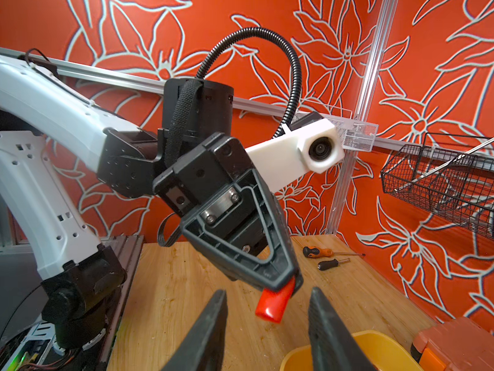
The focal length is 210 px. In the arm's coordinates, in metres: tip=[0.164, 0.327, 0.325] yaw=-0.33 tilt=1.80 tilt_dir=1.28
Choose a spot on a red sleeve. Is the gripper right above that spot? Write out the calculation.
Red sleeve: pixel (273, 305)
Where the gripper would land: (266, 311)
Error right in the picture: about 0.003 m
Error up in the picture: about 0.004 m
Picture right, in the arm's axes = (cos(yaw), sin(yaw)) = (cos(-0.33), sin(-0.33)) = (0.946, -0.324)
Picture up, in the arm's axes = (-sin(yaw), cos(yaw)) = (0.324, 0.946)
Move = error right * picture right + error up * picture up = 0.003 * (0.946, -0.324) + 0.004 * (0.324, 0.946) = (0.004, 0.003) m
Goal = tip + move = (0.164, 0.327) + (0.004, 0.003) = (0.168, 0.330) m
Length of the move = sqrt(0.004^2 + 0.003^2) = 0.005 m
Lined up (within 0.02 m)? 0.005 < 0.02, so yes
